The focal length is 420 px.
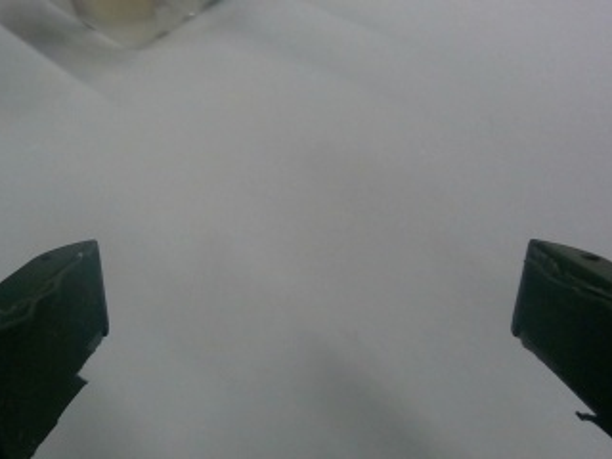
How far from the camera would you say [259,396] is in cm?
15.4

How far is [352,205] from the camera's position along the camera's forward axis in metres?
0.202

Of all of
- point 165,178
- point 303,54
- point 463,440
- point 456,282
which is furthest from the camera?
point 303,54

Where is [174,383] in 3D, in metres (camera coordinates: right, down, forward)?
(-0.050, 0.059, 0.155)

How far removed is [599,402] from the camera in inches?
2.83

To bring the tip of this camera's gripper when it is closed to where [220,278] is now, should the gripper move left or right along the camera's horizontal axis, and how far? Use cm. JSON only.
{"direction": "left", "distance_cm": 3.7}

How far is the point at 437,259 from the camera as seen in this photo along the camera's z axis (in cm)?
18.5

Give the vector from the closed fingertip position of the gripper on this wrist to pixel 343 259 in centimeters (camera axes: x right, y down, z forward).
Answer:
(1.6, 0.7, 7.4)

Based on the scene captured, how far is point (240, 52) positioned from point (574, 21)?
217 mm

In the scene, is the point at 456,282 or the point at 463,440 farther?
the point at 456,282

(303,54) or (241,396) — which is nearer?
(241,396)

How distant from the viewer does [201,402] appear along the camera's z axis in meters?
0.152

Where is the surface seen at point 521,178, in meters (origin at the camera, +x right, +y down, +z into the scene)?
(0.103, -0.024, 0.208)

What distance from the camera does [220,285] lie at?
0.178m

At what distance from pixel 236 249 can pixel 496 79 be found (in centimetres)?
18.3

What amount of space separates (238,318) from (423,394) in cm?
7.6

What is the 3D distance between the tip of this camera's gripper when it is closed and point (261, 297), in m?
0.069

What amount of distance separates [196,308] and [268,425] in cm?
5.5

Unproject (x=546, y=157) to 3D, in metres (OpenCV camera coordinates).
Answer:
(0.119, -0.036, 0.216)

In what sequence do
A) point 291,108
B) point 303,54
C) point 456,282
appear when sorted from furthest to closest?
point 303,54 > point 291,108 > point 456,282

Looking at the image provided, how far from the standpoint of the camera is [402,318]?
172 millimetres

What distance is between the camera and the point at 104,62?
0.853ft

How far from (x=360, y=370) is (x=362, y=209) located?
7.5cm

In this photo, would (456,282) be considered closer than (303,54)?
Yes

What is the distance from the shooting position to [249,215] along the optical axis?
198 mm

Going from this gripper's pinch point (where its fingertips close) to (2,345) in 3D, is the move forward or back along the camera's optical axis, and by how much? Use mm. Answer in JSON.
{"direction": "back", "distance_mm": 58}

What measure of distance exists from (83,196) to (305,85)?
140 mm
